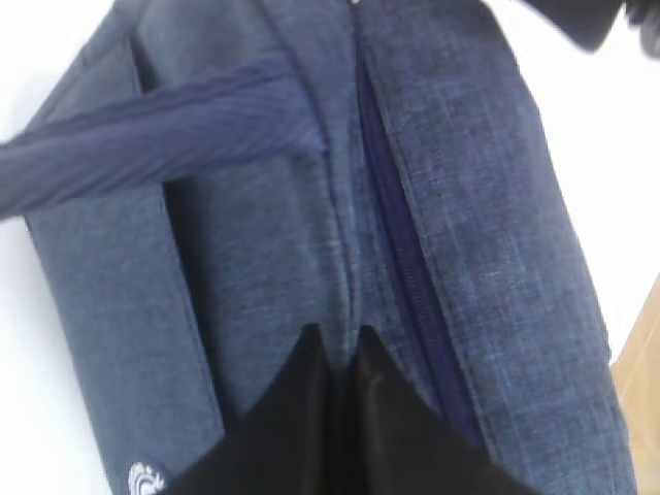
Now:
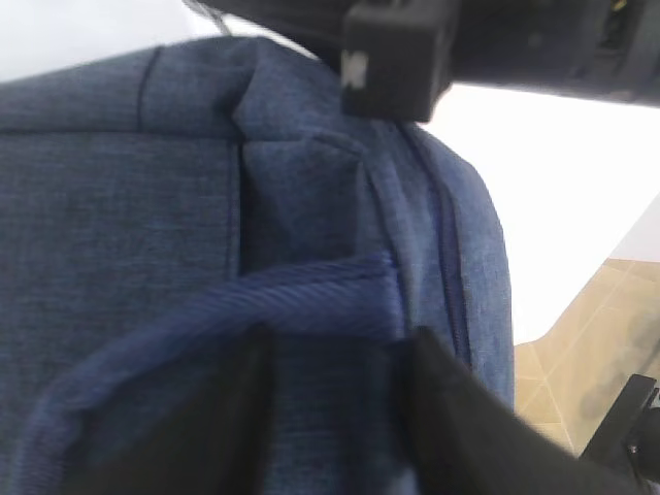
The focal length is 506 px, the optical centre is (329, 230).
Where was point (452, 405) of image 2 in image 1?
on the gripper
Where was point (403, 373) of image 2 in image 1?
on the gripper
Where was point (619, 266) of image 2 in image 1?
out of view
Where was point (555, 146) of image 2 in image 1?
[588, 157]
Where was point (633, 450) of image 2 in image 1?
out of view
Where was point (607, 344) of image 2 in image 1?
out of view
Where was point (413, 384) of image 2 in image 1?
on the gripper
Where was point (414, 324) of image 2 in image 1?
moved
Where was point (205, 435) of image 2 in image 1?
on the gripper
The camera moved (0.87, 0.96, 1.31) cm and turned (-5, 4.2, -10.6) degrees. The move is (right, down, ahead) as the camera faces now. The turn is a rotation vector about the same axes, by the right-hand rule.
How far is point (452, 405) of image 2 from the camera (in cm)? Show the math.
In image 1: it moves with the camera, so can't triangulate
Estimated depth ≈ 8.3 cm
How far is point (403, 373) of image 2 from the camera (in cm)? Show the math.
In image 1: it moves with the camera, so can't triangulate
Estimated depth ≈ 11.0 cm
